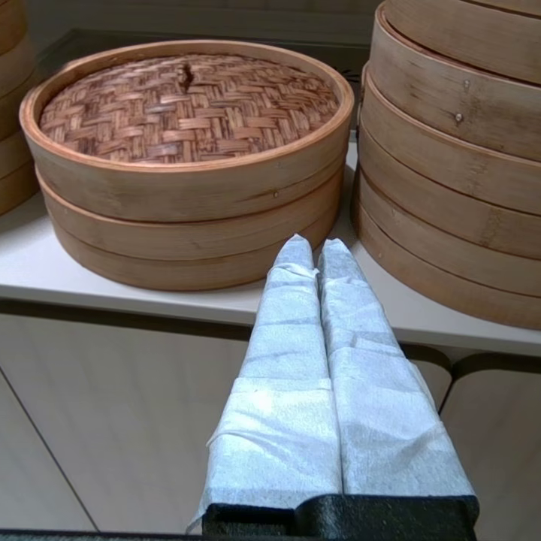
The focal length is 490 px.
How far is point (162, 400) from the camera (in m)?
0.473
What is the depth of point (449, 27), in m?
0.270
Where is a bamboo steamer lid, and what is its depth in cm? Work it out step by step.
Pixel: (182, 130)
Edges: (25, 131), (348, 131)
Size in pixels = 348 − 25 = 323 px
Actual size ≈ 23.7 cm
Distance from the camera = focal length × actual size / size in pixels = 490 × 23.7 / 323 = 36.0 cm
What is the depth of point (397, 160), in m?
0.338
